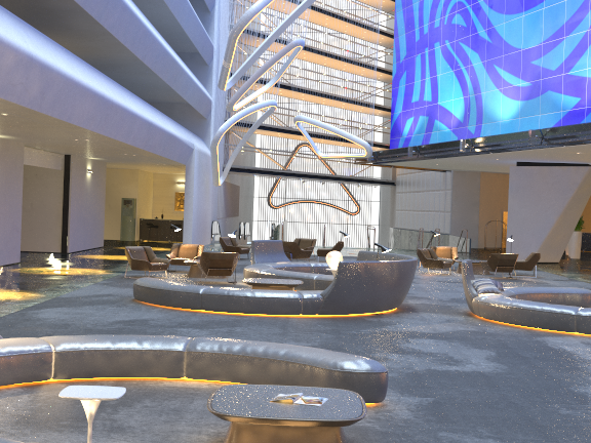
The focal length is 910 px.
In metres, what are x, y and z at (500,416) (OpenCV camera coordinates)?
(1.90, 1.81, 8.52)

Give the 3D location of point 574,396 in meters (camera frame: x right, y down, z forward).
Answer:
(2.92, 1.83, 9.65)

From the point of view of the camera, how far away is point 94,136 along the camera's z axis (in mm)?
22434

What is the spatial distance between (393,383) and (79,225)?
80.4 ft

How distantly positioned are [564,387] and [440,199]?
43.2 meters

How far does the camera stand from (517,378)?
10532mm

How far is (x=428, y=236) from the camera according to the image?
181 ft

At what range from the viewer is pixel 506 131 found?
3507 cm

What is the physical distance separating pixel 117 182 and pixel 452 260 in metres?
21.1

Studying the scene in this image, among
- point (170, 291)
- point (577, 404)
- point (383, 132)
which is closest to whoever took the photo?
point (577, 404)

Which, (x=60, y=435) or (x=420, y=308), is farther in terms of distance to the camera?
(x=420, y=308)

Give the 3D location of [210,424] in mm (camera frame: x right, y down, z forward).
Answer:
(-722, 1725, 7750)

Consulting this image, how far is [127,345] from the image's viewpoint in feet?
31.0

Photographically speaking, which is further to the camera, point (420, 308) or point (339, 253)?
point (339, 253)

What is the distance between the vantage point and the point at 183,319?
577 inches

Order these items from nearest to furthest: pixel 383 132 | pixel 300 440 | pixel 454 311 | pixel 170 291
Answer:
pixel 300 440 → pixel 170 291 → pixel 454 311 → pixel 383 132

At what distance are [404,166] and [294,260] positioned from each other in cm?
1755

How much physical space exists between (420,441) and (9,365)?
4.02 m

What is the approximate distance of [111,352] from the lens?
368 inches

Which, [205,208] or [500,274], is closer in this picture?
[500,274]

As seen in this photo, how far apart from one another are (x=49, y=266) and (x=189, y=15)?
1324 centimetres

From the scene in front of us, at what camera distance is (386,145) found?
6371cm

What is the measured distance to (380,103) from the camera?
6292 cm
